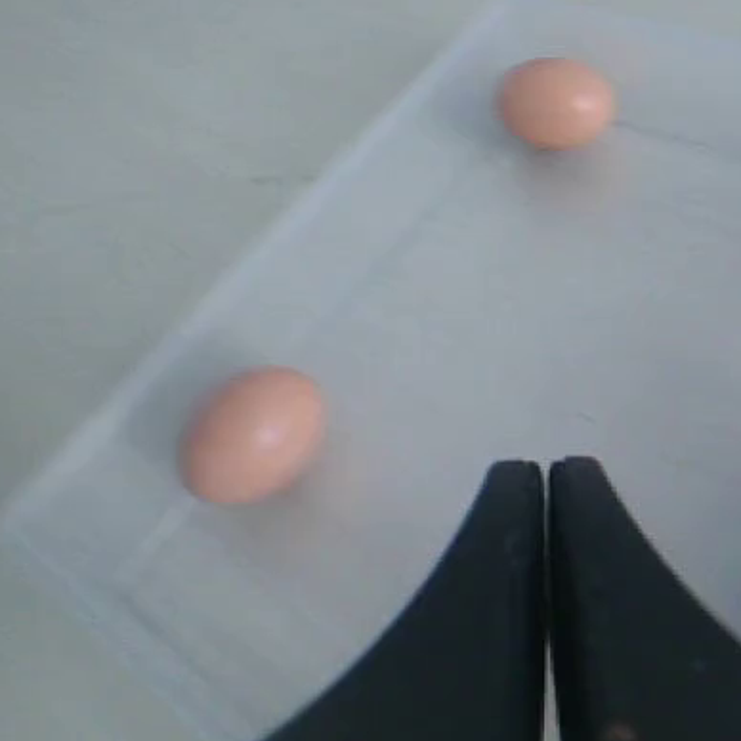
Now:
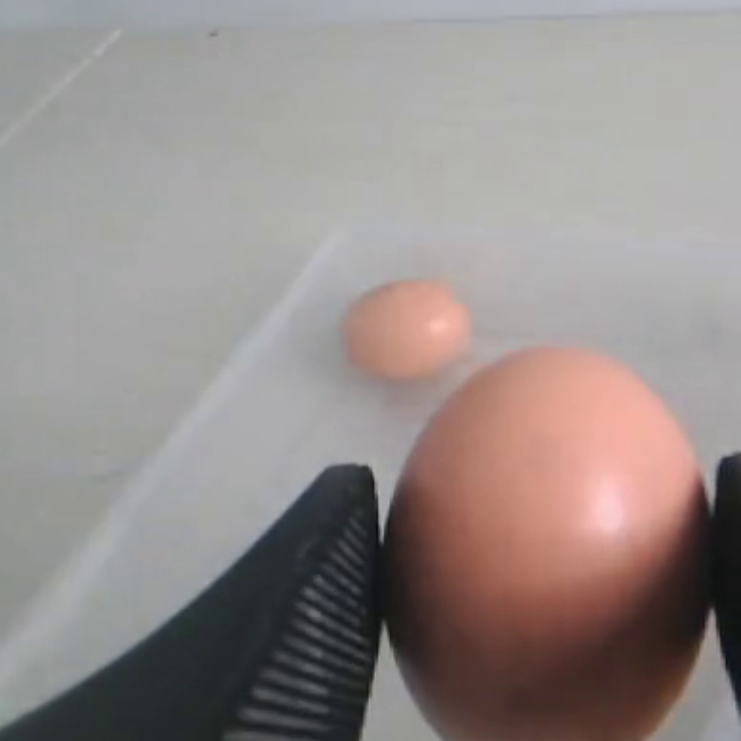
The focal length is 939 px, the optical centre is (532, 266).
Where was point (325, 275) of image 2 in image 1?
[480, 51]
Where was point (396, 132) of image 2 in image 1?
out of view
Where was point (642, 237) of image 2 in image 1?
out of view
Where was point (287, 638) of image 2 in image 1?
on the gripper
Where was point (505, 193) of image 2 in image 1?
[662, 7]
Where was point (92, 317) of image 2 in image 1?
[258, 49]
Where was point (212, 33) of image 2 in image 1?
out of view
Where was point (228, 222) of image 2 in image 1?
out of view
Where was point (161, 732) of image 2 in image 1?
on the gripper
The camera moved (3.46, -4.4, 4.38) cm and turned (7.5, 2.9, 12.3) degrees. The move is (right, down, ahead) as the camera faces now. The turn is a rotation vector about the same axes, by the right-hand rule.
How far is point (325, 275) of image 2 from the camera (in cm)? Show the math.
In image 1: (480, 51)
Lens distortion: small
Without the rotation = (480, 51) rotated by (-7.5, -2.9, -12.3) degrees = (403, 196)
Parallax in y = 196 − 275 = -79 px
Pixels from centre = 196 − 266 = -70 px
Depth = (focal length × move down − pixels from centre × move ahead) / parallax = (939 × (-4.4) − (-70) × 4.38) / (-79) = (-4131.6 − (-306.6)) / (-79) = -3825 / (-79) = 48.4 cm
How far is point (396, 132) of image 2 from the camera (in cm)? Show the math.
In image 1: out of view, so can't triangulate
Estimated depth ≈ 55.5 cm
